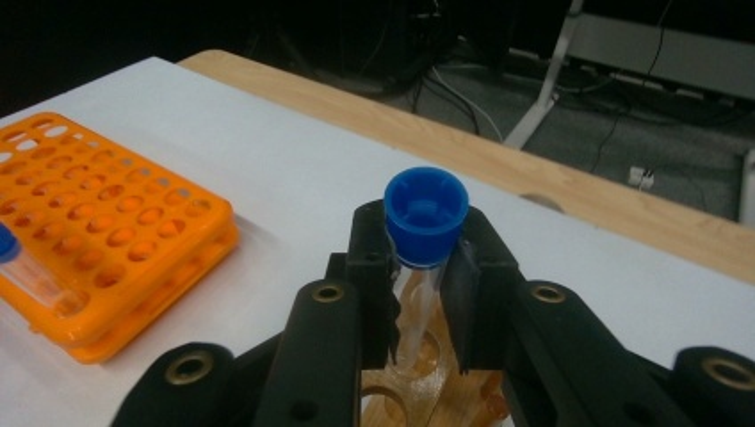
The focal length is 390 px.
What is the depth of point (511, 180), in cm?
39.6
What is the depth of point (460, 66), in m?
1.90
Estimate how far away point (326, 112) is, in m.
0.48
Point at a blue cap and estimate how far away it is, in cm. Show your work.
Location: (426, 214)
Endpoints: (426, 168), (426, 269)
Apparent size = 269 - 168 = 101 px
Real size ≈ 2.3 cm
Depth = focal length · real size / apparent size = 390 · 2.3 / 101 = 8.9 cm
